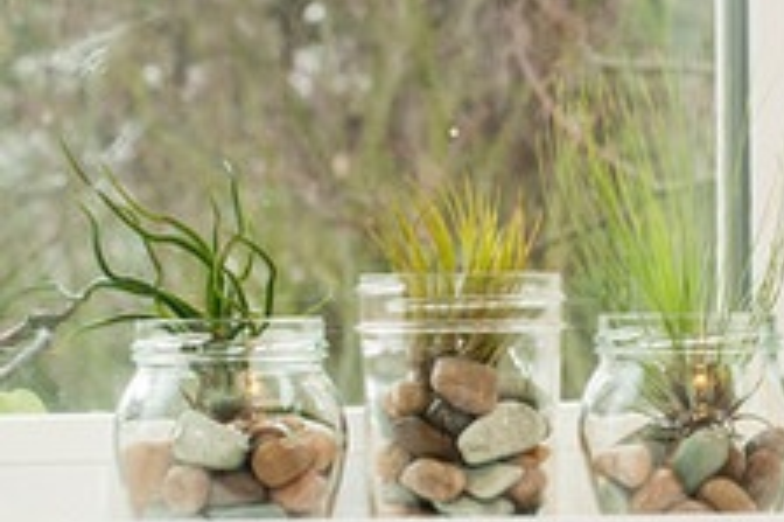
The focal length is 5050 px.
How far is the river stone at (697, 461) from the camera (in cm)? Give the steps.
Edges: (676, 478), (729, 432)
True size ≈ 2.3 cm
Size in pixels = √((729 − 676)² + (478 − 432)²) = 70 px
Distance from the camera = focal length × true size ÷ size in pixels = 5050 × 2.3 ÷ 70 = 165.9 cm
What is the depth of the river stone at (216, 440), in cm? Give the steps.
Edges: (173, 432), (248, 454)
True size ≈ 2.5 cm
Size in pixels = √((248 − 173)² + (454 − 432)²) = 78 px
Distance from the camera = focal length × true size ÷ size in pixels = 5050 × 2.5 ÷ 78 = 161.9 cm
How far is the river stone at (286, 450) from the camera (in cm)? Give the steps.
Edges: (250, 454), (332, 454)
True size ≈ 2.7 cm
Size in pixels = 332 − 250 = 82 px
Distance from the camera = focal length × true size ÷ size in pixels = 5050 × 2.7 ÷ 82 = 166.3 cm
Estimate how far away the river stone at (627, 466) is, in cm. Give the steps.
Edges: (593, 466), (654, 466)
True size ≈ 2.0 cm
Size in pixels = 654 − 593 = 61 px
Distance from the camera = focal length × true size ÷ size in pixels = 5050 × 2.0 ÷ 61 = 165.6 cm
